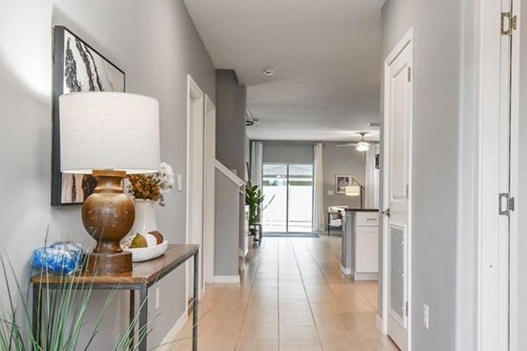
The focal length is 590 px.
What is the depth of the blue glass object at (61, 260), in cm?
173.3
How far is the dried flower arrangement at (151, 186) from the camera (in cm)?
243.2
